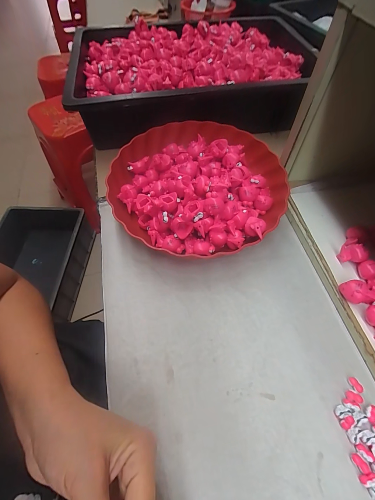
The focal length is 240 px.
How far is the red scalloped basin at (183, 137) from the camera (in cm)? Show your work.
Edges: (106, 187), (289, 188)
Physical size ≈ 26.7 cm
Apparent size = √((289 − 106)² + (188 − 187)²) = 183 px
Distance = focal length × physical size ÷ apparent size = 240 × 26.7 ÷ 183 = 35.0 cm
